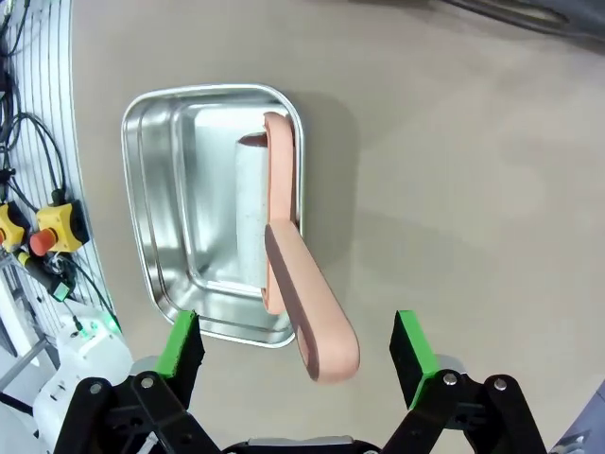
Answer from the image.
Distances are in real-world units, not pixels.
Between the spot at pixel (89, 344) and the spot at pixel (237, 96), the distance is 23.5 inches.
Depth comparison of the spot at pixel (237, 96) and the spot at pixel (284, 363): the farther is the spot at pixel (284, 363).
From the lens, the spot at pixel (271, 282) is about 8.6 inches away.
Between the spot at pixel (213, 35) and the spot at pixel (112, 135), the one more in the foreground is the spot at pixel (213, 35).
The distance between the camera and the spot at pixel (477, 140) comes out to 8.3 inches.
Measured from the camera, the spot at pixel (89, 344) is 21.8 inches away.
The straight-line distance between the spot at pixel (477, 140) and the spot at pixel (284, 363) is 10.7 inches.
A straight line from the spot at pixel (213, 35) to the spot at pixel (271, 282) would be 7.3 inches long.
